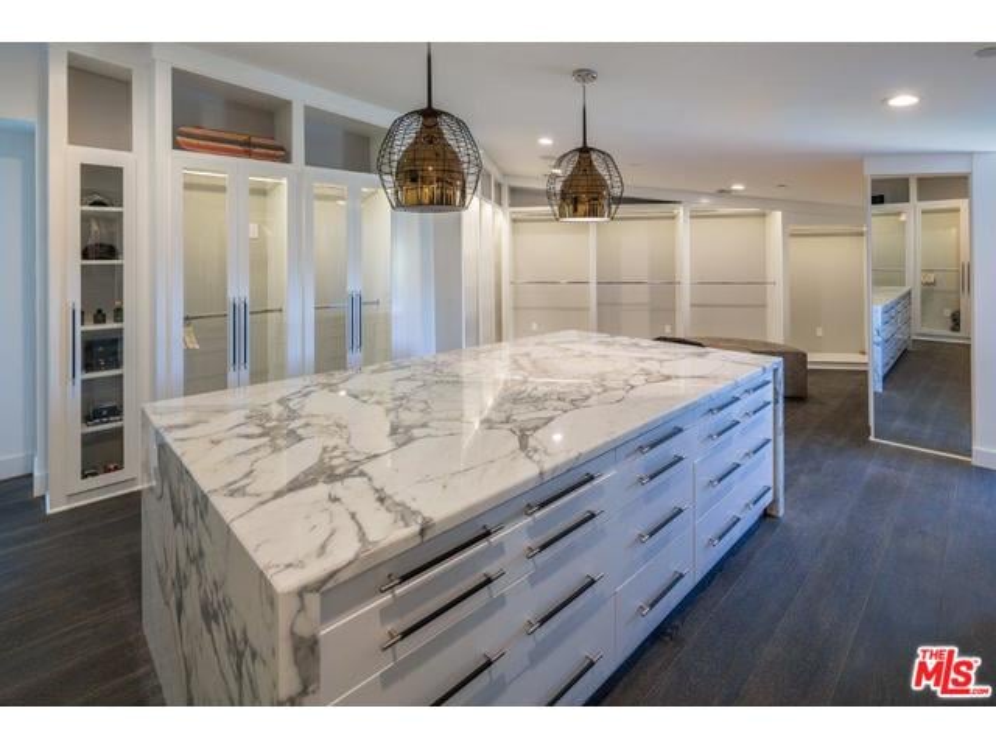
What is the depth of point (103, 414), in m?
3.545
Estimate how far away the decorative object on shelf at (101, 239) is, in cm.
343.2
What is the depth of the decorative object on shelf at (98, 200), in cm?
339.8
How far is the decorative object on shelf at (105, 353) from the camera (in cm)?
351.0
